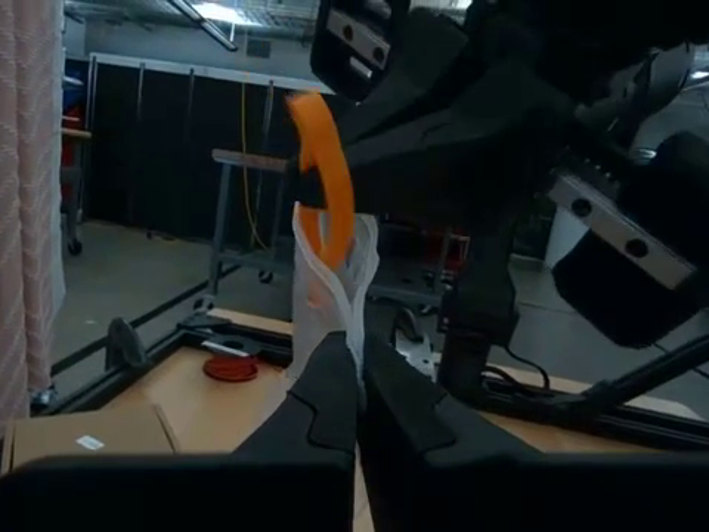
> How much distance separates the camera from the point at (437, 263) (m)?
3.661
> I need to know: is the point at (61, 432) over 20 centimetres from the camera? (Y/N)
Y
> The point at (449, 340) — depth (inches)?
23.5
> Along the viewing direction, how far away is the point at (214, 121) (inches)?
168.7
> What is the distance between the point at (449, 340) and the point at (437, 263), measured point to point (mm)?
3106
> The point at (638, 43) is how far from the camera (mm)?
161
